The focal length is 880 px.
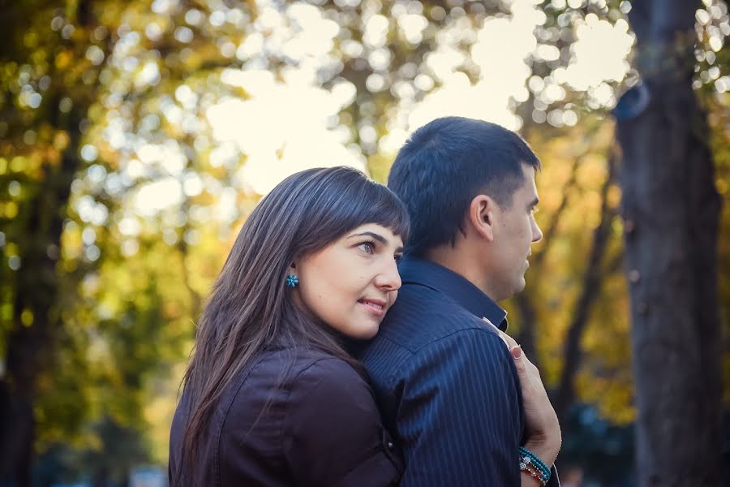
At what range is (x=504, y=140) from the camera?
3180mm

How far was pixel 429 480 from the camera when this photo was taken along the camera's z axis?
7.57 feet

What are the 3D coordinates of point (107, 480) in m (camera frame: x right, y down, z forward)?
(-12.52, 11.49, 42.66)

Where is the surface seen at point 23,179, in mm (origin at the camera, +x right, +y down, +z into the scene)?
(-4388, -819, 11289)

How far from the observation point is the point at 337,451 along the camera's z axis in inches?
91.1

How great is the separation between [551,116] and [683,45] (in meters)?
8.01

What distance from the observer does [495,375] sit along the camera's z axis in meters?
2.40

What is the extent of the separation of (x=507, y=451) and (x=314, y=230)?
0.87 meters

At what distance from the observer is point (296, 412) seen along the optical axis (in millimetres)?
2328

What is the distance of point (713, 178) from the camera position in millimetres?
6465

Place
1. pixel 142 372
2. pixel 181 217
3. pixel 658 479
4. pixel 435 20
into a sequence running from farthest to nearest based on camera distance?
pixel 142 372
pixel 181 217
pixel 435 20
pixel 658 479

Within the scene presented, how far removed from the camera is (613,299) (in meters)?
17.7

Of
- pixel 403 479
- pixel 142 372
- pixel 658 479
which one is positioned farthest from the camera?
pixel 142 372

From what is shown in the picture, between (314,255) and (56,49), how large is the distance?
30.3 feet

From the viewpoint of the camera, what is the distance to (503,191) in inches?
122

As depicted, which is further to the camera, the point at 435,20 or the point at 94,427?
the point at 94,427

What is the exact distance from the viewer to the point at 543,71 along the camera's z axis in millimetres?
7801

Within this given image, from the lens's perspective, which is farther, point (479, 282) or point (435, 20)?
point (435, 20)

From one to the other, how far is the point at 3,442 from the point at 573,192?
9.99 meters

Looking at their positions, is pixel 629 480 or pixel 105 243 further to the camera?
pixel 629 480

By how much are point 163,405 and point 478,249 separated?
1670 inches

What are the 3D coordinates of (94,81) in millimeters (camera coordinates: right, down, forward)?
(-3487, -2086, 11312)

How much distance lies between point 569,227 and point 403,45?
6.34 meters
